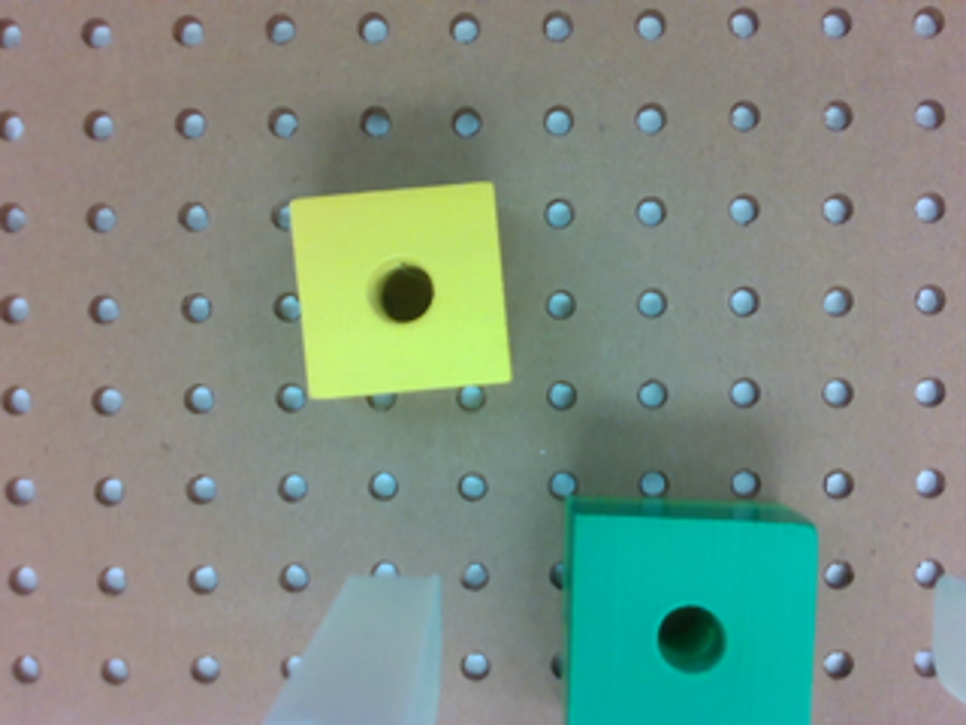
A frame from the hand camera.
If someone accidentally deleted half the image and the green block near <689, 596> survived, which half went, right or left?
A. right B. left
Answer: B
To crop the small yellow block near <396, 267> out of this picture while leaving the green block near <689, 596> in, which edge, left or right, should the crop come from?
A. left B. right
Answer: A
